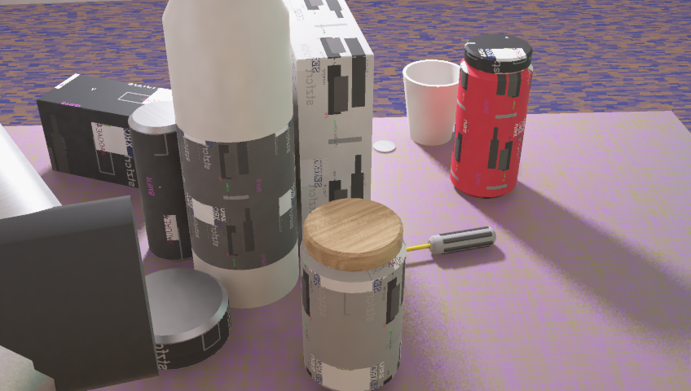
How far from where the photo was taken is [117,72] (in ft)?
9.353

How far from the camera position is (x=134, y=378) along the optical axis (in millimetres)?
394

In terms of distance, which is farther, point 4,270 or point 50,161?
point 50,161

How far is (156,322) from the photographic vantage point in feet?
1.911

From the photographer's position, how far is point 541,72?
2862mm

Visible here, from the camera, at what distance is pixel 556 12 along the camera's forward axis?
3365mm

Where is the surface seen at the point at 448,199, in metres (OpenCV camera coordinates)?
(0.101, 0.004, 0.782)

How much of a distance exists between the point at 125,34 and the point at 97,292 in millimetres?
2968

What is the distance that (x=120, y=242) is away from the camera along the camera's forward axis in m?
0.370

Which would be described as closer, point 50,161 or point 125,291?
point 125,291

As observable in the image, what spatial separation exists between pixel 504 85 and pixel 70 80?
0.437m

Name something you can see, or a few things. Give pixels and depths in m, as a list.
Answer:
- screwdriver [459,240]: 0.700 m

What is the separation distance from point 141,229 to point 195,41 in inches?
10.59

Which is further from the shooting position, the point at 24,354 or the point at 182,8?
the point at 182,8

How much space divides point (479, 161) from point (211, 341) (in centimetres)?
31.3

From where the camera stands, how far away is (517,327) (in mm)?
629

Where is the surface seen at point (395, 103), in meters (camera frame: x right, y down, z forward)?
(0.167, -0.305, 2.655)

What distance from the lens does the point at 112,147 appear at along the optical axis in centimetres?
77.7
